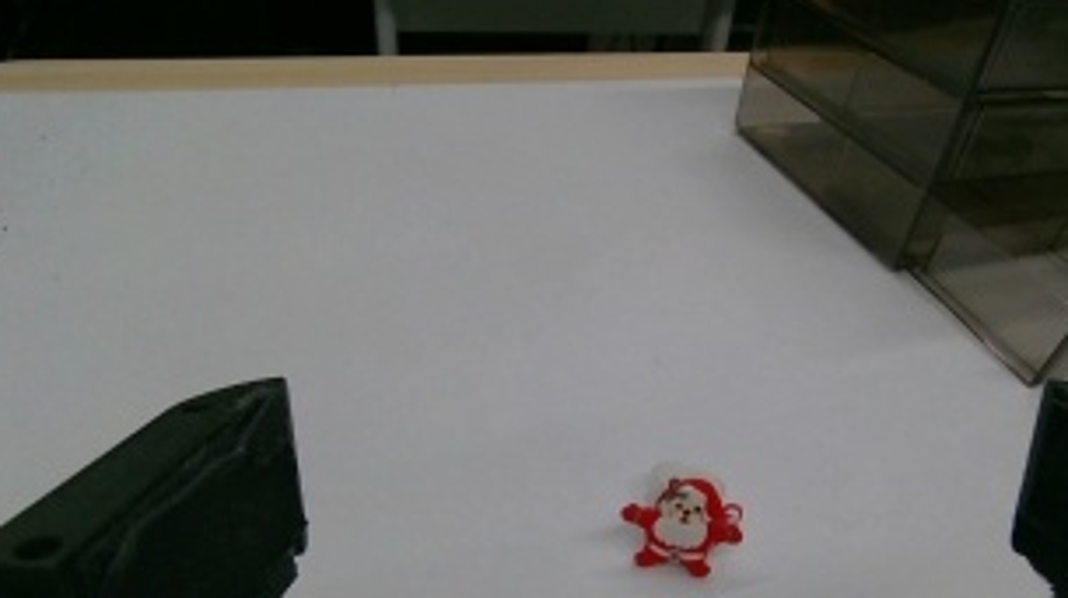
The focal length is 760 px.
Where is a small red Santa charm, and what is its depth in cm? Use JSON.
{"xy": [688, 522], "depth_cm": 18.2}
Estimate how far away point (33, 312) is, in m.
0.229
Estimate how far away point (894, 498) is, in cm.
21.5
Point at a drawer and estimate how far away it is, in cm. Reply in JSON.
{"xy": [1055, 134], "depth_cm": 28.3}
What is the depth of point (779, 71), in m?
0.350
